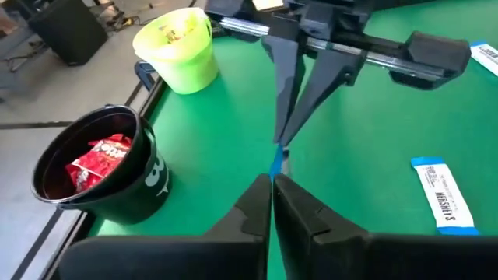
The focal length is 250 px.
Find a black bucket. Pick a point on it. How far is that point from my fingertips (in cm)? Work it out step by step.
Where the fingertips would meet: pixel (274, 186), depth ≈ 11.0 cm
Black bucket: pixel (113, 120), depth ≈ 36.1 cm
Forward = object depth - fingertip depth = 36.1 - 11.0 = 25.1 cm
Right of the fingertips ≈ -20.8 cm
Down from the fingertips ≈ -5.1 cm
Distance = √(forward² + right² + down²) = √(25.1² + (-20.8)² + (-5.1)²) = 33.0 cm
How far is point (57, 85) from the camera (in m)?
2.853
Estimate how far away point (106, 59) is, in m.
2.949
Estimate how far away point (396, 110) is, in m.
0.356
